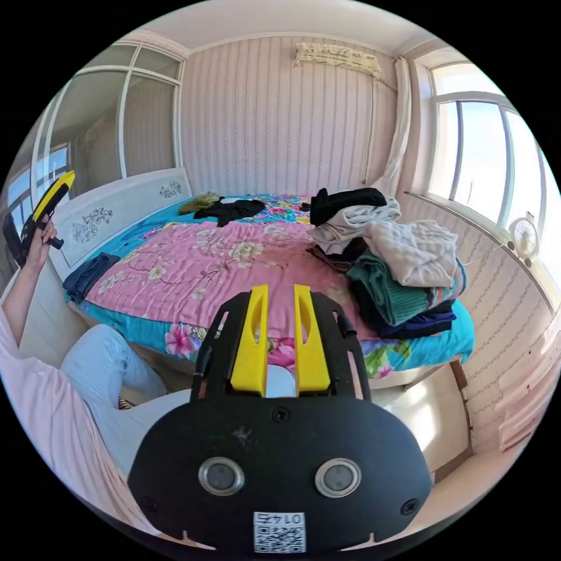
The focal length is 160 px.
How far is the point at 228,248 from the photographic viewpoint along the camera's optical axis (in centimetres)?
78.6

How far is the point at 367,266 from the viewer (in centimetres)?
44.4

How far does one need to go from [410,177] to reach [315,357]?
2.410 meters

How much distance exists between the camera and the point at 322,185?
1816 mm

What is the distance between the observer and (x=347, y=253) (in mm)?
573

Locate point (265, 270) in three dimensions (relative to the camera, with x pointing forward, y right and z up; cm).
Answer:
(62.9, -6.5, 6.6)

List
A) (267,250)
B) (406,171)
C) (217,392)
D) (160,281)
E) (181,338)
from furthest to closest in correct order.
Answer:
(406,171), (267,250), (160,281), (181,338), (217,392)

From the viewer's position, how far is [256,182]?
6.184 ft

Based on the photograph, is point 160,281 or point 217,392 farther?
point 160,281

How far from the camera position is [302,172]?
1.752m

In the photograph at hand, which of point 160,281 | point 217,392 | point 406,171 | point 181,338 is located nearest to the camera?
point 217,392

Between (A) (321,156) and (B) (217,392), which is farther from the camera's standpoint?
(A) (321,156)

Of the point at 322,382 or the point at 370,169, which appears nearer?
the point at 322,382

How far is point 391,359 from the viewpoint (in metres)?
0.377

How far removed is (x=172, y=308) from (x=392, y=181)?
2.402 metres

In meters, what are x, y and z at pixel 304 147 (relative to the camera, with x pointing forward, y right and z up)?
(1.550, 0.272, 1.685)

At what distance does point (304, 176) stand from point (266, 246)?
1.583 m

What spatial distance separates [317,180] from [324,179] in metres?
0.091

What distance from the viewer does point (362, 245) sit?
0.527 m

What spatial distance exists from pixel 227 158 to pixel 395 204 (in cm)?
211.5

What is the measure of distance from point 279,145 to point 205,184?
1128mm

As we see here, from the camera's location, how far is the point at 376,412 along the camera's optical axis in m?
0.042

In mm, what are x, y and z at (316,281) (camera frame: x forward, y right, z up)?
(589, 124, 20)
